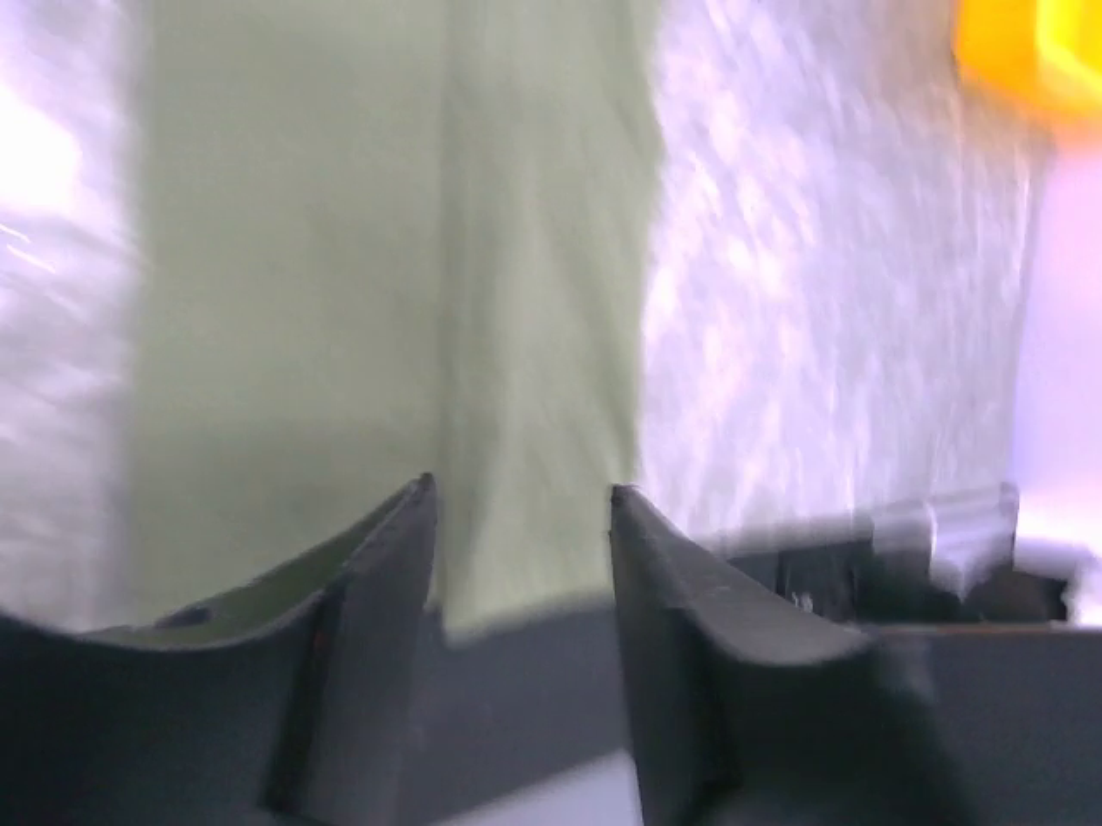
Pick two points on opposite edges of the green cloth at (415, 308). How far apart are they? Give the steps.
Real span ≈ 22.8 cm
Opposite edges: (143, 295), (638, 320)
Span in pixels = √((638 - 143)² + (320 - 295)²) = 496 px
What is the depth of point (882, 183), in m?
0.480
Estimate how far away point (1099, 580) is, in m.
0.390
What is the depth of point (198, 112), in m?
0.234
